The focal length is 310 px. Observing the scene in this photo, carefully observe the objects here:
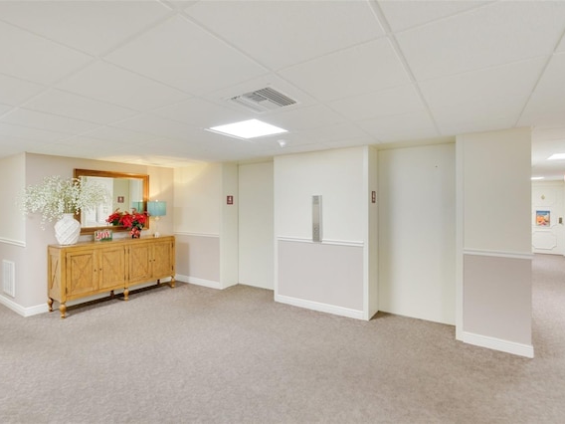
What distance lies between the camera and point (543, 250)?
9501 mm

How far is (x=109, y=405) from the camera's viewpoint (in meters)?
2.40

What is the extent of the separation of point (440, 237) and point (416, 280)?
2.22 ft

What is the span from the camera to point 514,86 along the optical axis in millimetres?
2061

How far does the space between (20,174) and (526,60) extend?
5.83m

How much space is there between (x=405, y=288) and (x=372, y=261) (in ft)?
2.06

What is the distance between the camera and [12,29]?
138 cm

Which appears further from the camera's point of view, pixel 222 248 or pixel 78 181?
pixel 222 248

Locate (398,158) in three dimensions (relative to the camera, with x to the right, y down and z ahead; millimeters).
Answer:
(1625, -746, 4324)

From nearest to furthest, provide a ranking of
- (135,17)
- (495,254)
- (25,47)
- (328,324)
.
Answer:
(135,17) < (25,47) < (495,254) < (328,324)

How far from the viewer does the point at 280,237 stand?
196 inches

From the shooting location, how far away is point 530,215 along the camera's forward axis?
3196mm

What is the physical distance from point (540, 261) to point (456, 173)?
7.04 metres

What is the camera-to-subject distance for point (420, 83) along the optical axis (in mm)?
2012

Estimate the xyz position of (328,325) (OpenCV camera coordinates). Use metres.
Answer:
(0.60, 1.47, 3.97)

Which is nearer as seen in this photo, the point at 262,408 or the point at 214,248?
the point at 262,408

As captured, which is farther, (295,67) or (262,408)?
(262,408)

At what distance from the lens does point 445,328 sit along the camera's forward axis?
388 cm

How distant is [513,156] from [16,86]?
435 cm

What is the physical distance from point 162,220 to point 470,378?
5.52 meters

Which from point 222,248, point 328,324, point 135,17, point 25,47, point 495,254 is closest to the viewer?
point 135,17

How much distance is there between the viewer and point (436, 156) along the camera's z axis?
4059 mm

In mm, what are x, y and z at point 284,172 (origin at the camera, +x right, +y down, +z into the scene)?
(39, -621, 4871)
